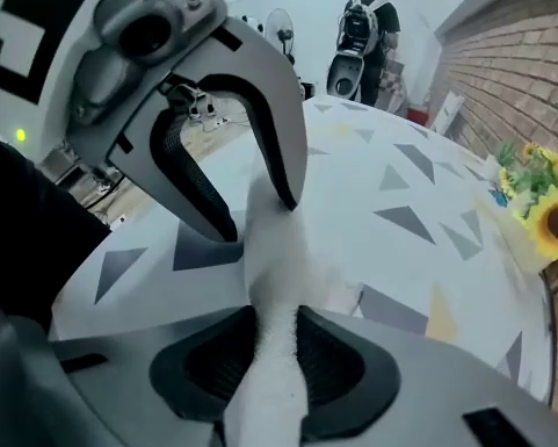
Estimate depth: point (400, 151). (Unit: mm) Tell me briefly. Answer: Somewhere near 273 millimetres.
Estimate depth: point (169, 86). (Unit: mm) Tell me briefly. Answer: Somewhere near 65 millimetres.
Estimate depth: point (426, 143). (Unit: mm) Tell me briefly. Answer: Somewhere near 310 millimetres.
